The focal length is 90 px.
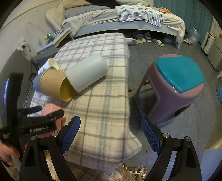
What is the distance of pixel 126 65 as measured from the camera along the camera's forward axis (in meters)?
0.259

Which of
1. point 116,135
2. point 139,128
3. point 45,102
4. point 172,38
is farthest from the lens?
point 172,38

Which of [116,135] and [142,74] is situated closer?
[116,135]

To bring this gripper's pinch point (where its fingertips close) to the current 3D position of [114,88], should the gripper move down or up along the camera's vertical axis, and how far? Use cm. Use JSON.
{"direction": "up", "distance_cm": 5.1}

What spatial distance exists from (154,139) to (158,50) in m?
1.347

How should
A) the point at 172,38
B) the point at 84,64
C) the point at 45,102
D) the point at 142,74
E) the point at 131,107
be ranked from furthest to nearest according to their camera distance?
the point at 172,38 > the point at 142,74 > the point at 131,107 > the point at 45,102 > the point at 84,64

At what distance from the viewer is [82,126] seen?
18.7 centimetres

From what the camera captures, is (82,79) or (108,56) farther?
(108,56)

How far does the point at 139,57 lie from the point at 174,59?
747 millimetres

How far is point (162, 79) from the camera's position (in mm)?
278

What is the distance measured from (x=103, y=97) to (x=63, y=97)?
0.102 metres

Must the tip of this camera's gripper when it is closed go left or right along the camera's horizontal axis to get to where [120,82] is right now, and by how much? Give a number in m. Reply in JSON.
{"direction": "right", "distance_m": 0.026}

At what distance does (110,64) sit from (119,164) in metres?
0.280

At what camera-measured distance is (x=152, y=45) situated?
109.3 cm

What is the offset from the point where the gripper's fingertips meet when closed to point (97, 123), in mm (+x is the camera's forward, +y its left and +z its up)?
(57, 31, -31)

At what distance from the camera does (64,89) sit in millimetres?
196

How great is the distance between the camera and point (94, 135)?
6.81 inches

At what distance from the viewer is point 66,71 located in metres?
0.186

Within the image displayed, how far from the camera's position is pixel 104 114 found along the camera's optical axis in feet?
0.639

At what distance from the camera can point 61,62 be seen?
33.8cm

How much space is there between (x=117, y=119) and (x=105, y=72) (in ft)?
0.397

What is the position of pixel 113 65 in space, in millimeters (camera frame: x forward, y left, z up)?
(266, -9, 91)

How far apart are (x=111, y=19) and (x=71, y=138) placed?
1.320 meters

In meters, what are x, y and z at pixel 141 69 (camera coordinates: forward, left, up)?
(0.888, -0.339, 0.265)

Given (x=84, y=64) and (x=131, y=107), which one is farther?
(x=131, y=107)

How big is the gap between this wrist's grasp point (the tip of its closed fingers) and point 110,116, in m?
0.062

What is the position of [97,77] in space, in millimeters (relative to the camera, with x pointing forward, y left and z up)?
(216, 33, 41)
